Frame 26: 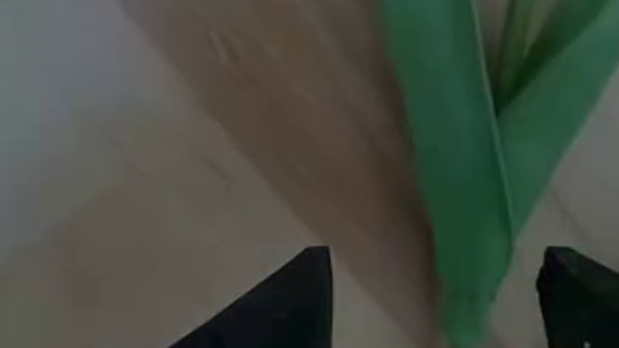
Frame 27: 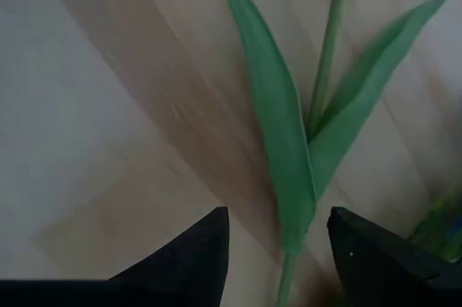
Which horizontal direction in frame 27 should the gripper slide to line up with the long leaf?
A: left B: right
B: right
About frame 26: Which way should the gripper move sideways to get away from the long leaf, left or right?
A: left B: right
A: left
